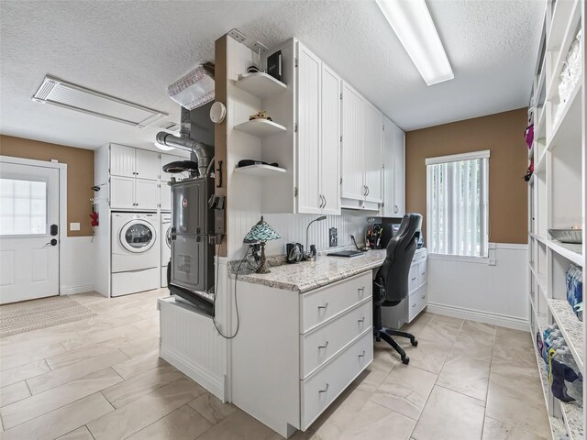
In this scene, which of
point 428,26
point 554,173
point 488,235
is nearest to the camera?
point 554,173

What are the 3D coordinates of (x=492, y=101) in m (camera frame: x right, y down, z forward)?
(2.18, -1.30, 3.00)

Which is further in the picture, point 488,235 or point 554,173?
point 488,235

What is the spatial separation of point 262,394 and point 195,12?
2386 millimetres

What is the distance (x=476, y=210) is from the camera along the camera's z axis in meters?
3.43

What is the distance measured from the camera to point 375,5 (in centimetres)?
166

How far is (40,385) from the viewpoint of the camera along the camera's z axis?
205 cm

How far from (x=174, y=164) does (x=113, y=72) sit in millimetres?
938

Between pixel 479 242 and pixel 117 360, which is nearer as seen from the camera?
pixel 117 360

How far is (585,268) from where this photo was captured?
2.54ft

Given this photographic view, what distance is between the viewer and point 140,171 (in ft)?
15.5

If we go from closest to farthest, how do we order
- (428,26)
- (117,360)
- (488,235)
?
1. (428,26)
2. (117,360)
3. (488,235)

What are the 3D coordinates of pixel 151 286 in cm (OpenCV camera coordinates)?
(-249, 117, 481)

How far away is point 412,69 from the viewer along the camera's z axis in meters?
2.36

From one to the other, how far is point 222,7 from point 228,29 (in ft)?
0.63

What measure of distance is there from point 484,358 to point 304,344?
196 cm

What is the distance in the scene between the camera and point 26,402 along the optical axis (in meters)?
1.85

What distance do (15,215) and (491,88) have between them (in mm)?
6338

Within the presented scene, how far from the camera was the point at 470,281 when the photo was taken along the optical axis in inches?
135

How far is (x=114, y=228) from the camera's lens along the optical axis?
14.3 ft

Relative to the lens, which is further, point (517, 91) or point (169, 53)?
point (517, 91)

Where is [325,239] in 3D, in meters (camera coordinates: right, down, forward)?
(0.34, 0.21, 2.94)

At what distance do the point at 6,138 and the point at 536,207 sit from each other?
6460 mm
